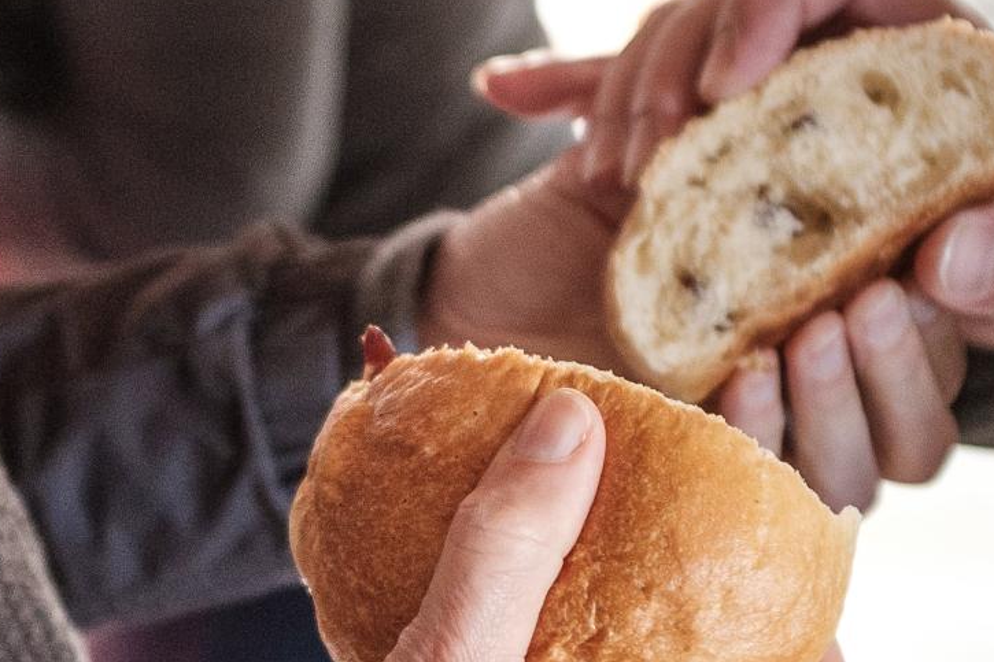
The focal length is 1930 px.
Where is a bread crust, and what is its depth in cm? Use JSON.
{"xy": [636, 569], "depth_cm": 32.7}
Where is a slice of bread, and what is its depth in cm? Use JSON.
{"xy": [813, 191], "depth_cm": 44.3}
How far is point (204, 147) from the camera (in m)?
0.57
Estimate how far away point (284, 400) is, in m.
0.48
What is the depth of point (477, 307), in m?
0.47
